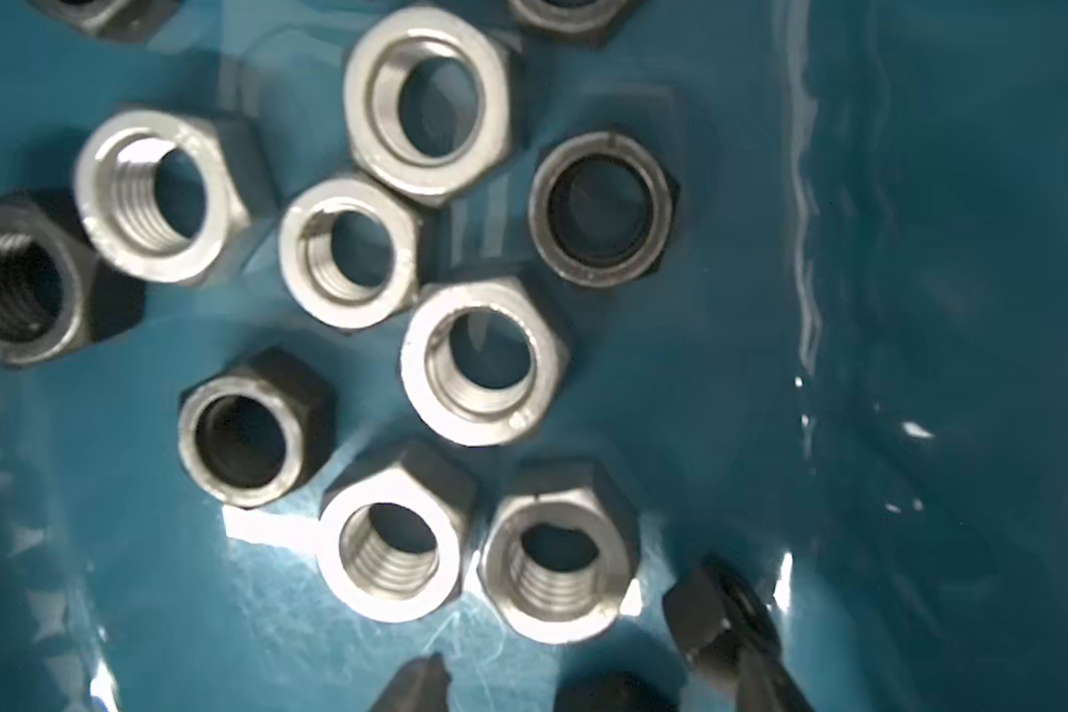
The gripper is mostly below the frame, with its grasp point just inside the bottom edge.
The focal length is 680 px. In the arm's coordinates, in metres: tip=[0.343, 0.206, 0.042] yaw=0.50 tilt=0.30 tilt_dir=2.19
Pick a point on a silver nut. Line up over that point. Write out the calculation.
Silver nut: at (137, 137)
Where the gripper would land: (608, 634)
Offset right in the picture: about -0.068 m
Offset up in the picture: about 0.071 m
Picture right, in the arm's axes = (cos(yaw), sin(yaw)) = (cos(0.50), sin(0.50)) = (0.878, 0.479)
Picture up, in the arm's axes = (-sin(yaw), cos(yaw)) = (-0.479, 0.878)
Move = offset right * picture right + offset up * picture up = -0.068 * (0.878, 0.479) + 0.071 * (-0.479, 0.878) = (-0.094, 0.030) m
New position = tip + move = (0.343, 0.206) + (-0.094, 0.030) = (0.249, 0.236) m
Length of the move = sqrt((-0.094)^2 + 0.030^2) = 0.099 m
Already lined up (within 0.02 m)? 0.099 >= 0.02, so no
